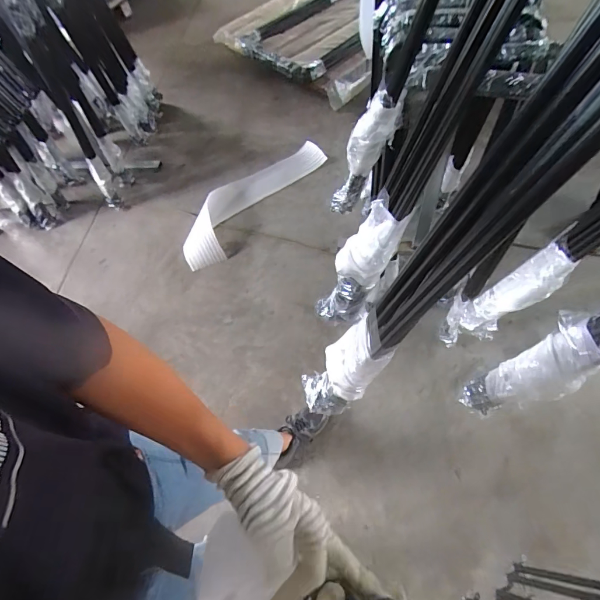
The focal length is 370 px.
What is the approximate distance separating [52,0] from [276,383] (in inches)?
61.10

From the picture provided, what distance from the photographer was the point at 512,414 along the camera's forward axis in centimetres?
112.3

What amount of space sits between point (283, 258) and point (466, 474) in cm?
101.0

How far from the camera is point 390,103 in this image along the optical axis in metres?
0.586

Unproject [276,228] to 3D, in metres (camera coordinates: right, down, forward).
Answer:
(-0.102, -0.308, 1.598)

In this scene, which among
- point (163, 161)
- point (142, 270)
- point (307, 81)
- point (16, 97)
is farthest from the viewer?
point (163, 161)

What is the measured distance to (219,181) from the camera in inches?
71.36

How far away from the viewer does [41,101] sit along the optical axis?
6.290ft

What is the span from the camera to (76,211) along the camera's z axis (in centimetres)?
176.5

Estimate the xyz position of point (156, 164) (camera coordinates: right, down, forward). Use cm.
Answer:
(-70.3, -66.3, 182.3)

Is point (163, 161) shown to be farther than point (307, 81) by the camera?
Yes

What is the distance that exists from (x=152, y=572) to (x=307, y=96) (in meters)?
1.941

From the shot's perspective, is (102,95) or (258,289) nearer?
(258,289)

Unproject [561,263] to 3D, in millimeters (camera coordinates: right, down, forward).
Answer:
(384, -53, 545)

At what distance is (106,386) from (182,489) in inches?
10.96

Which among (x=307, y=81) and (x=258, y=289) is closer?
(x=258, y=289)

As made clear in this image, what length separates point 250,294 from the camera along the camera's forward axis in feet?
4.862

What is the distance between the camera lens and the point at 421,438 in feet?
3.839

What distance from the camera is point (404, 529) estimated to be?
105.2 cm

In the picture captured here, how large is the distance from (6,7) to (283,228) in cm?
114.2

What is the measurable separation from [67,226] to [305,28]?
4.903ft

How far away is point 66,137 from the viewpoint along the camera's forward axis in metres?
1.987

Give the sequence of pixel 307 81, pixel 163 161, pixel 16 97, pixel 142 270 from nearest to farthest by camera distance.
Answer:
pixel 16 97 → pixel 142 270 → pixel 307 81 → pixel 163 161
